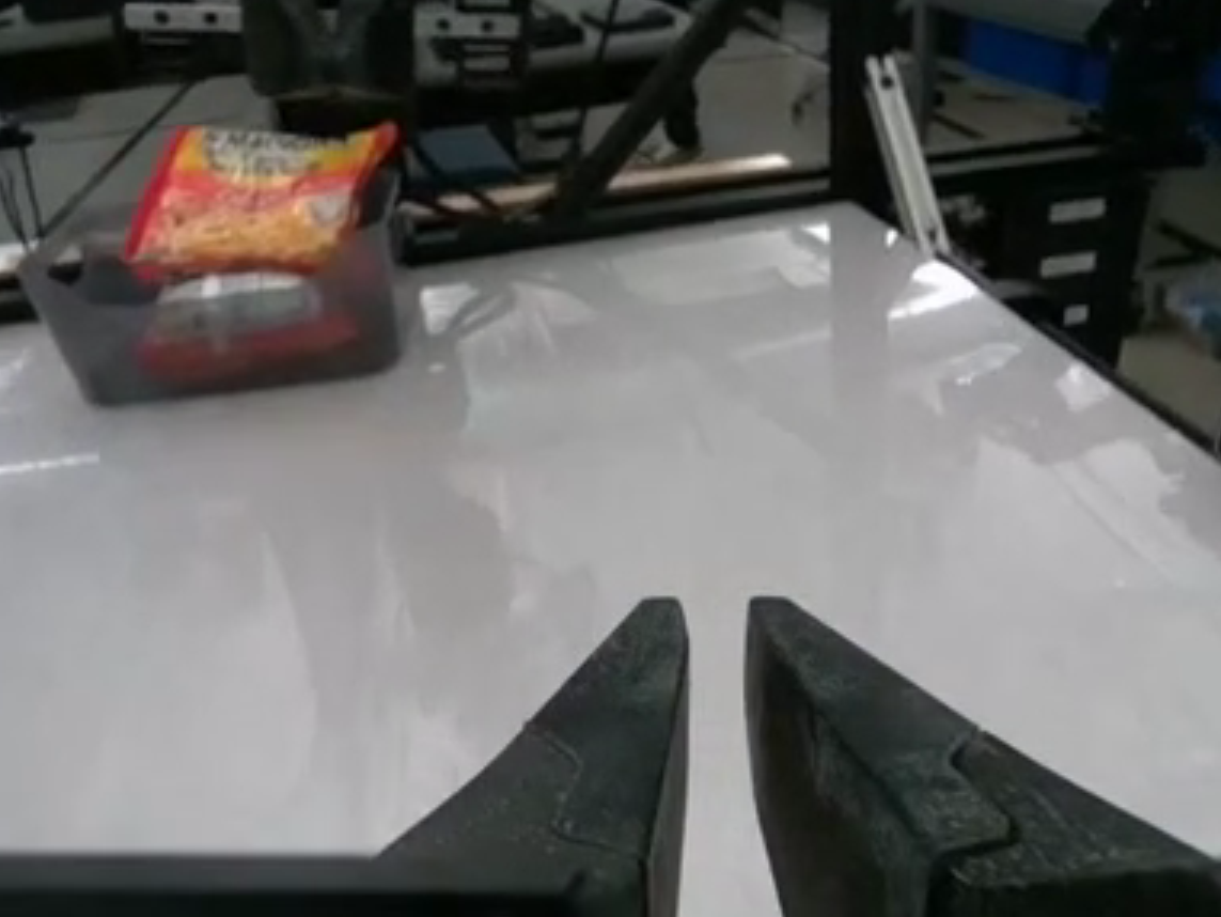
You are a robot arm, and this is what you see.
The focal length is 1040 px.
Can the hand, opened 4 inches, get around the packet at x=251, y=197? no
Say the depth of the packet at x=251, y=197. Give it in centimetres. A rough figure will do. It's about 59 centimetres away.
